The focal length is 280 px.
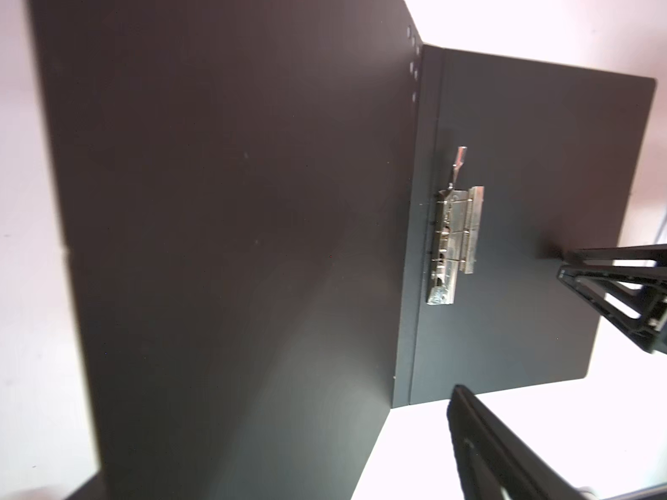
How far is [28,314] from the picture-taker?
0.192 meters

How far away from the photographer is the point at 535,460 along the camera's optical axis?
6.8cm

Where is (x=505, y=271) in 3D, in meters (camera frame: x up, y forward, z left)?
(-0.019, 0.292, -0.170)

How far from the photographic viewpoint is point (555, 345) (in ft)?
1.094

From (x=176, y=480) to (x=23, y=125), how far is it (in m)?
0.225

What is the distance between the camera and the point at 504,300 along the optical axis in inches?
11.78

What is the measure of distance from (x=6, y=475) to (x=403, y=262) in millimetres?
356

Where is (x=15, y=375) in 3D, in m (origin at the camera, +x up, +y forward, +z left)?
(-0.086, 0.198, 0.234)

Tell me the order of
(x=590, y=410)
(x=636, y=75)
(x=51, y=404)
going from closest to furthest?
(x=51, y=404) → (x=636, y=75) → (x=590, y=410)

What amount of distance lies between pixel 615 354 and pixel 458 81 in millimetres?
370

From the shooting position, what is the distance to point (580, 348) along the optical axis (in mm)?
345

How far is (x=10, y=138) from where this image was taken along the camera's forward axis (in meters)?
0.168

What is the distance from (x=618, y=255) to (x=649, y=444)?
0.347m

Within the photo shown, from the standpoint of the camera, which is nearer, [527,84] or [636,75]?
[527,84]

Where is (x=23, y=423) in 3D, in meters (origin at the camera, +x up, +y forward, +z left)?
(-0.124, 0.207, 0.237)

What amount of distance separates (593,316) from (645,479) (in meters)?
0.309

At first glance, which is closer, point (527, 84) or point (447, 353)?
point (527, 84)

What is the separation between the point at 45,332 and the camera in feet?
0.646

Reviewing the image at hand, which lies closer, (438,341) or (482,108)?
(482,108)

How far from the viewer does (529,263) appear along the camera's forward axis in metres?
0.297

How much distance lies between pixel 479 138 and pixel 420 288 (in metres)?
0.133

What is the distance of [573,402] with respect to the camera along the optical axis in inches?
14.37

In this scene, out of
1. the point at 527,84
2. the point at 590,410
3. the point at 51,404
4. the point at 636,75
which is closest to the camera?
the point at 51,404
